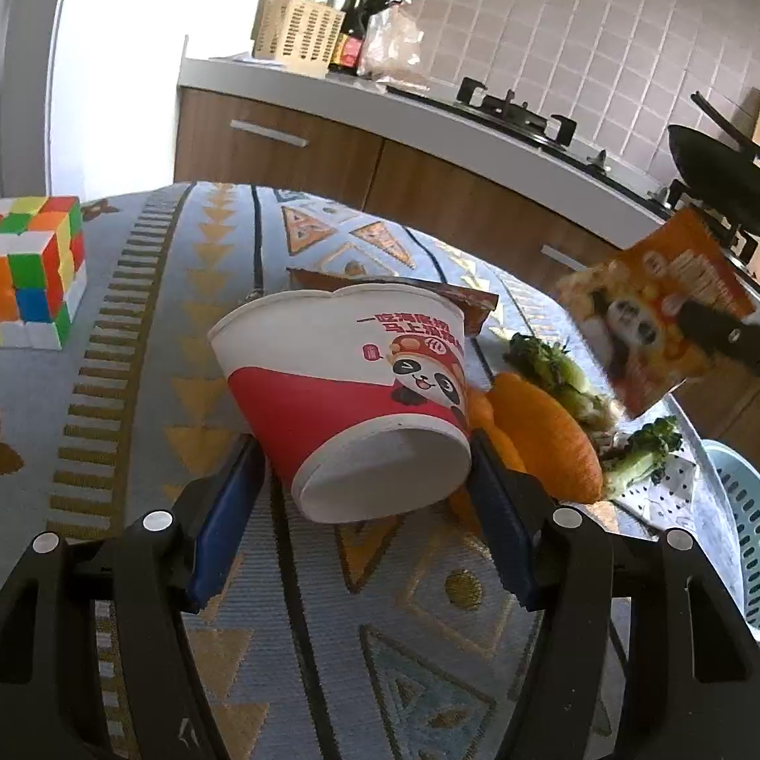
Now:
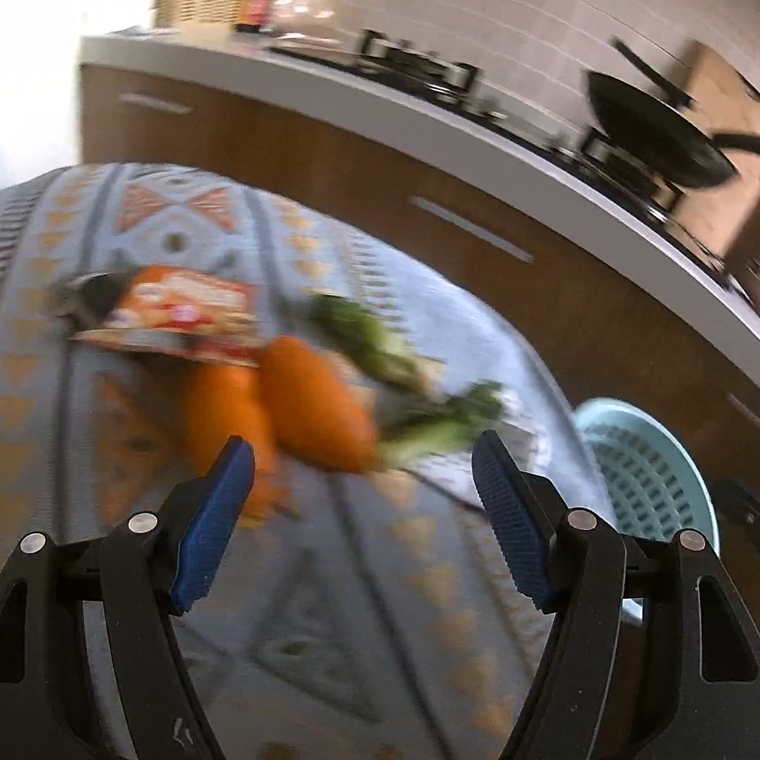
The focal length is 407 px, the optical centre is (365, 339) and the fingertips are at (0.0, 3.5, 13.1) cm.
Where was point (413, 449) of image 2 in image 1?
[625, 480]
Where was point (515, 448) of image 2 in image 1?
[679, 476]
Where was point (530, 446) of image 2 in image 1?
[692, 475]
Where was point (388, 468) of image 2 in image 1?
[604, 497]
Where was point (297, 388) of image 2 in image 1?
[537, 422]
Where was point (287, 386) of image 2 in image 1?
[526, 419]
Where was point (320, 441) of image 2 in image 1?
[563, 473]
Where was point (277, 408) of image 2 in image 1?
[520, 440]
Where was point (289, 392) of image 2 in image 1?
[530, 425]
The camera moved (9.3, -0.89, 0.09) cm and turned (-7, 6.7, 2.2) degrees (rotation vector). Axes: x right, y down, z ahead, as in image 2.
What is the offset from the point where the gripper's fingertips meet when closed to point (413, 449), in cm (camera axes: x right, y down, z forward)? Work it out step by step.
Same point in image 1: (625, 480)
Lens distortion: too large to triangulate
Estimated depth ≈ 19.2 cm
Right of the camera ≈ 2.3 cm
Down from the camera ≈ 5.4 cm
Offset = (right, down, depth) − fingertips = (2.3, 5.4, 19.2) − (0.0, 3.5, 13.1) = (2.3, 1.9, 6.1) cm
Between the fingers? no
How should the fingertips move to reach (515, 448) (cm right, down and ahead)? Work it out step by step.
Same point in image 1: (679, 476)
Lens distortion: too large to triangulate
Estimated depth ≈ 22.1 cm
Right of the camera ≈ 8.8 cm
Down from the camera ≈ 6.4 cm
Offset = (right, down, depth) − fingertips = (8.8, 6.4, 22.1) − (0.0, 3.5, 13.1) = (8.8, 2.9, 9.0) cm
Between the fingers? no
